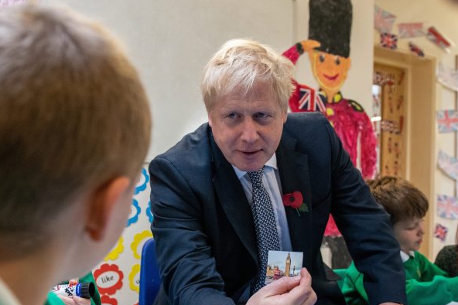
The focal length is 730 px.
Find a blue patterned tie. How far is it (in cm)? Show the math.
Position in the image: (263, 226)
Opposite edges: (260, 171), (263, 286)
Size in pixels = √((263 - 260)² + (286 - 171)²) = 115 px
Actual size ≈ 25.5 cm
Depth = focal length · actual size / size in pixels = 730 · 25.5 / 115 = 161.9 cm
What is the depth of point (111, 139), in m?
0.73
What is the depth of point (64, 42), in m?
0.71
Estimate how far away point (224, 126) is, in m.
1.51
